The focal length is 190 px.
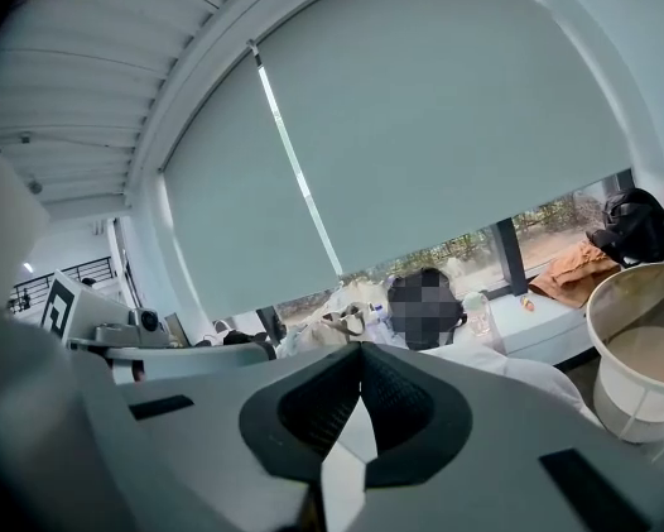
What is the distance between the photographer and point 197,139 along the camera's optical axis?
129.7cm

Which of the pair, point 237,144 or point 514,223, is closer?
point 514,223

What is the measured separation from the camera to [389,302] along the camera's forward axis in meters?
0.960

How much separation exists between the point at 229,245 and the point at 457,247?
1613mm

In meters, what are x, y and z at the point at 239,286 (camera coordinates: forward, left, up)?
(1.445, 0.720, -0.162)

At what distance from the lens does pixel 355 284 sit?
1.433 metres

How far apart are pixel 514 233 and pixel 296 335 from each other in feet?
3.855

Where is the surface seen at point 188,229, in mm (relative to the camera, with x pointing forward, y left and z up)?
(1625, 1376, 318)

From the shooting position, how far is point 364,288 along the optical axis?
1.376 m

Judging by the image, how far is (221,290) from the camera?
5.208 ft

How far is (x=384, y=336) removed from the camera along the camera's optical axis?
87.2 centimetres

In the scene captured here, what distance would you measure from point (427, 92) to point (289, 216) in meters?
0.936

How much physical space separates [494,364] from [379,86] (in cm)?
123.6

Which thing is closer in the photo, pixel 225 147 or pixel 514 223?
pixel 514 223

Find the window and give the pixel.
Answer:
(542, 228)

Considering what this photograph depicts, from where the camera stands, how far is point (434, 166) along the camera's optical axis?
0.667m

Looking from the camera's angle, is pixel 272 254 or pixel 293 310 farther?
pixel 293 310

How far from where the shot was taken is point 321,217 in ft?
3.196
